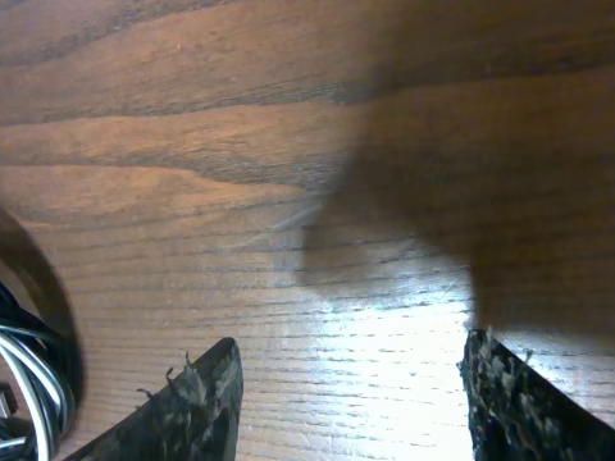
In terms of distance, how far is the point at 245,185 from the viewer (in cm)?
11.6

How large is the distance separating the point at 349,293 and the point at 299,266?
0.016 m

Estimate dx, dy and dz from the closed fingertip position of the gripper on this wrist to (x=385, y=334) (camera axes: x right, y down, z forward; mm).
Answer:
(13, -6, 16)

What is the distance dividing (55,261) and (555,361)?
16.5 centimetres

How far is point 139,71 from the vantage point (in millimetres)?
120

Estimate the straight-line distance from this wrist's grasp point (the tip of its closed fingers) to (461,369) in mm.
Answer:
33

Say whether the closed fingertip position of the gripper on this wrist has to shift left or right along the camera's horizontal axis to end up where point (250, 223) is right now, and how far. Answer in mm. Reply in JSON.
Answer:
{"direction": "left", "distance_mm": 24}

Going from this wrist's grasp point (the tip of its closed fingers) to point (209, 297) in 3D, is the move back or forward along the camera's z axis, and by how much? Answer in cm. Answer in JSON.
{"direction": "forward", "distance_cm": 3.8}

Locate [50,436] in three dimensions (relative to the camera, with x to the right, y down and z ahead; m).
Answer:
(-0.097, 0.078, 0.166)

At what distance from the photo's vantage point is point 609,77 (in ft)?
0.245

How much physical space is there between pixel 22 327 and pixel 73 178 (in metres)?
0.058

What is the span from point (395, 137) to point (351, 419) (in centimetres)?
8.3

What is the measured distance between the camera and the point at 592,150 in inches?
3.11

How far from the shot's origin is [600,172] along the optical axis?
80 mm

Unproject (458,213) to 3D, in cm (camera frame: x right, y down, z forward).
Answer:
(3.5, -0.4, 9.4)

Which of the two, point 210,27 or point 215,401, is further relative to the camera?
point 210,27

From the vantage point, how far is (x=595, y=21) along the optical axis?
0.241 ft

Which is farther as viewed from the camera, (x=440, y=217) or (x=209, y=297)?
(x=209, y=297)

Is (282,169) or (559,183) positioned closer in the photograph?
(559,183)

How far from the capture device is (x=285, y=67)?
0.102 meters

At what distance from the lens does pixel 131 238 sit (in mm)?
140

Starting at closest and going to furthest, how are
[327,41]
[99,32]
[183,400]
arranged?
[183,400], [327,41], [99,32]

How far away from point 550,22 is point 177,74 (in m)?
0.091

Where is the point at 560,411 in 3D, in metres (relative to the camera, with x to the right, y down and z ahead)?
(0.038, 0.027, 0.058)

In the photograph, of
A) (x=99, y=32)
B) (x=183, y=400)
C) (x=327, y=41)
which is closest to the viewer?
(x=183, y=400)

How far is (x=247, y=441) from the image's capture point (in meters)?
0.144

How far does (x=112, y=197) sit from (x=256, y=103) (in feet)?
0.204
